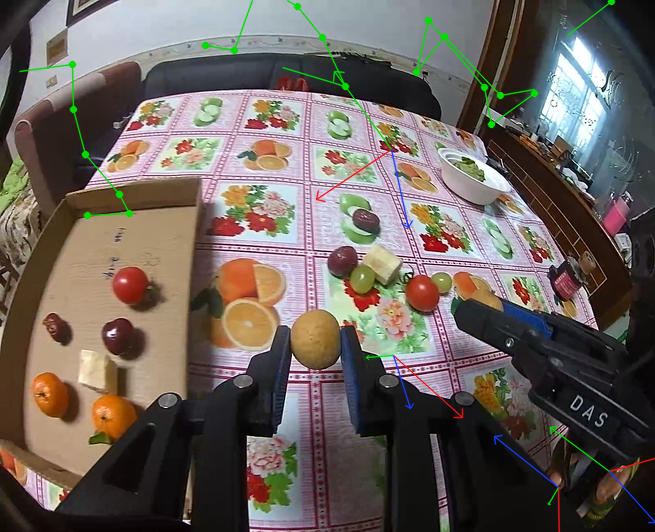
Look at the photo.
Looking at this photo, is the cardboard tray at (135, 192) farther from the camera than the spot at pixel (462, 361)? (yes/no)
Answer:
Yes.
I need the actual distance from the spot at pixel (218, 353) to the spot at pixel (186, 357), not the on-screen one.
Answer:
Around 4 centimetres, point to point.
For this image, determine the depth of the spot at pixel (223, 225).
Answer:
It's roughly 26 centimetres from the lens.
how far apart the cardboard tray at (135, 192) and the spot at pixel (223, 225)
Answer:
Looks like 12 centimetres.
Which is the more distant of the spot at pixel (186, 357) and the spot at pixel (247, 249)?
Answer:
My answer is the spot at pixel (247, 249).
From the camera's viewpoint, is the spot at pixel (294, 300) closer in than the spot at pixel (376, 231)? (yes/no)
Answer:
Yes.
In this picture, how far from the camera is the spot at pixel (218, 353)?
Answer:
It's roughly 17 centimetres from the lens.
